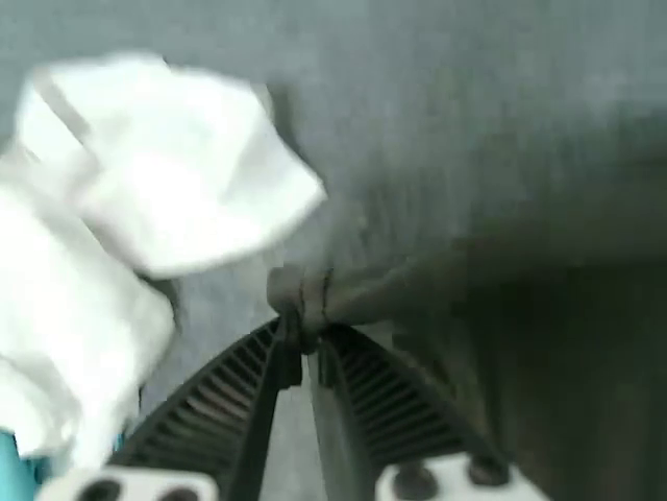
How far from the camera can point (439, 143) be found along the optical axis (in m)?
0.239

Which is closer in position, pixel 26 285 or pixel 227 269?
pixel 26 285

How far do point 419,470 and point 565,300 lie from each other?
17.0 cm

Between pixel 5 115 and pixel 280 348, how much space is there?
9.71 inches

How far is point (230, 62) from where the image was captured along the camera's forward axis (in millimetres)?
256

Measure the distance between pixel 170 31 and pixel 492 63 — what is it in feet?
0.572

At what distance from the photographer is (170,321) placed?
0.233 metres

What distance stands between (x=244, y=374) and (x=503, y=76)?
208 millimetres

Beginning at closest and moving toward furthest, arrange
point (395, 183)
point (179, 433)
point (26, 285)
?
point (179, 433), point (26, 285), point (395, 183)

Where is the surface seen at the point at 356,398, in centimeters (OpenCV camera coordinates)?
(0.5, 3.1, 9.9)

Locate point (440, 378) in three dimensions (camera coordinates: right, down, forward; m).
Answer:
(0.051, 0.060, 0.222)

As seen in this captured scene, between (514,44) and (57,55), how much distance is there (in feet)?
0.818

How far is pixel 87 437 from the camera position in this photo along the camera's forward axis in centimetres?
22.1

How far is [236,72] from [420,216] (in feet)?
0.413

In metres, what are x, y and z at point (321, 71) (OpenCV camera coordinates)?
(-0.006, -0.095, 0.250)

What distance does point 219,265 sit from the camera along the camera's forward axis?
9.51 inches

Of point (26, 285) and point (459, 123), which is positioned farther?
point (459, 123)

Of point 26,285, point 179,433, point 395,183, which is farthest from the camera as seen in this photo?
point 395,183

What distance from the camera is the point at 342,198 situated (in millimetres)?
240

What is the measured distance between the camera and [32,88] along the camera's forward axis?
0.759 feet

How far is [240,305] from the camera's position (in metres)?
0.238

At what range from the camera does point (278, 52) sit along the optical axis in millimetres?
254
